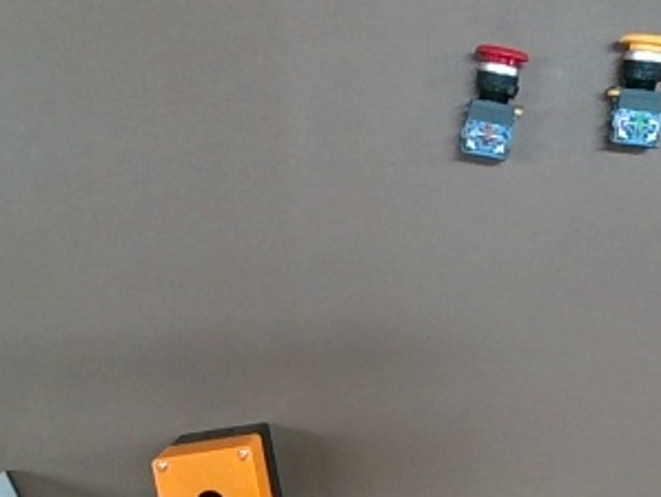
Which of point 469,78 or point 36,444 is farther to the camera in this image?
point 36,444

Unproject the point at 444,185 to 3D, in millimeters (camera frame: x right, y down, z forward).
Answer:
(85, -46, 633)

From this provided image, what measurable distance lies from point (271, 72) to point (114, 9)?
12.3cm

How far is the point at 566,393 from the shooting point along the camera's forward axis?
0.631 meters

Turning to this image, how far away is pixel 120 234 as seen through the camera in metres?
0.671

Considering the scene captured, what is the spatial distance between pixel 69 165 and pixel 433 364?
0.310 metres

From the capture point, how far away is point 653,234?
0.613 metres

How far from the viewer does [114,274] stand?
0.674 m

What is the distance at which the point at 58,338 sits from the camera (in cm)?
68.3

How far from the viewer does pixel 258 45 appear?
64.5 centimetres

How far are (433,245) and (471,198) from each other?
0.146 ft

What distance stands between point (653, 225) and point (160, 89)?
37.6cm

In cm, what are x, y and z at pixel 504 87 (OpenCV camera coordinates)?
(12.3, -11.3, 59.8)

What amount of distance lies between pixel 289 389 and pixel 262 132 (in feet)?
0.637

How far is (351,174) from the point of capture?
642 mm

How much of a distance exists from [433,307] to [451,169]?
0.103 meters

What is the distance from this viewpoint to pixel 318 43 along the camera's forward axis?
638mm

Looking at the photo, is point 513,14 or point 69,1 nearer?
point 513,14

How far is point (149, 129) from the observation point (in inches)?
26.06

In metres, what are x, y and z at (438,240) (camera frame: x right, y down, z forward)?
(0.081, -0.006, 0.637)
